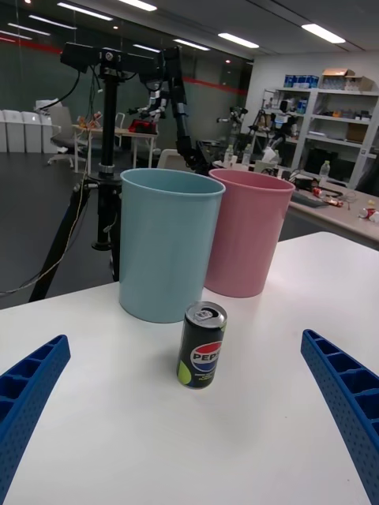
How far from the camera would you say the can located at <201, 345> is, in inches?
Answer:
roughly 14.5 in
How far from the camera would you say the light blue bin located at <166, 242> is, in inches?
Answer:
roughly 17.7 in
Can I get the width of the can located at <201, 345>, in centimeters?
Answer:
roughly 5.0 cm
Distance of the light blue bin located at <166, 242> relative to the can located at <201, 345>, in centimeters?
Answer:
roughly 15.6 cm
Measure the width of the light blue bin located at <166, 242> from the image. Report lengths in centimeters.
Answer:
roughly 14.5 cm
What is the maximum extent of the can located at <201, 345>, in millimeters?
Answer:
roughly 111 mm
